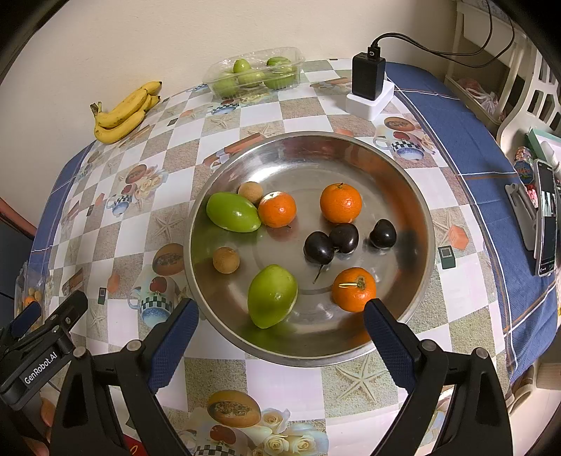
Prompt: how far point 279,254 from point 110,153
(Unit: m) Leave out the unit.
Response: 0.489

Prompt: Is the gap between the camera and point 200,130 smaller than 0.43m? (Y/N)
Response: Y

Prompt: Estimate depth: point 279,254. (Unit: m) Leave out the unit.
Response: 0.209

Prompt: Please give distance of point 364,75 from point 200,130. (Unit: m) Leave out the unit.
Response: 0.272

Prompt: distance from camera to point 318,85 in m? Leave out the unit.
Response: 0.322

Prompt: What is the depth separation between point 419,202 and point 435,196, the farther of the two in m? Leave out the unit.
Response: 0.033

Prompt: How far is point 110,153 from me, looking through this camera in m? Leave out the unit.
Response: 0.366

